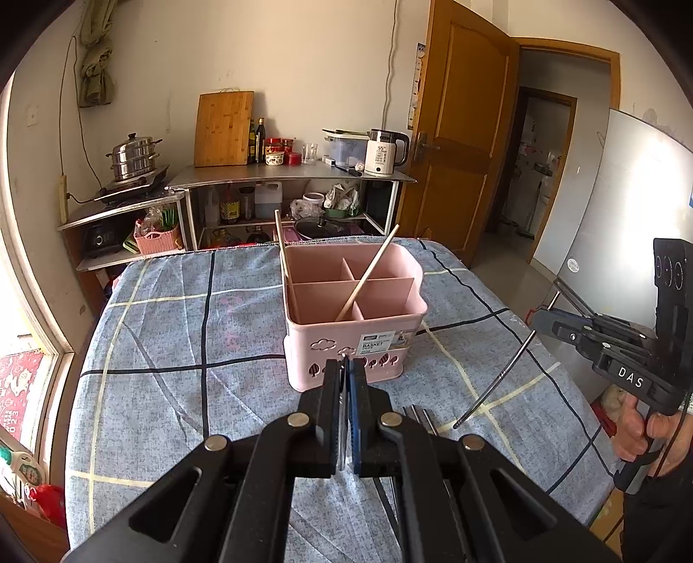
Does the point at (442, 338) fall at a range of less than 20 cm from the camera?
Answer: no
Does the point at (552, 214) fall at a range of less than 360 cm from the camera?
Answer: yes
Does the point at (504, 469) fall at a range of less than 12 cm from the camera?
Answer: yes
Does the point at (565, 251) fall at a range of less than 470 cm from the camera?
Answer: yes
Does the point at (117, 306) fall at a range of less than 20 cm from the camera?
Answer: no
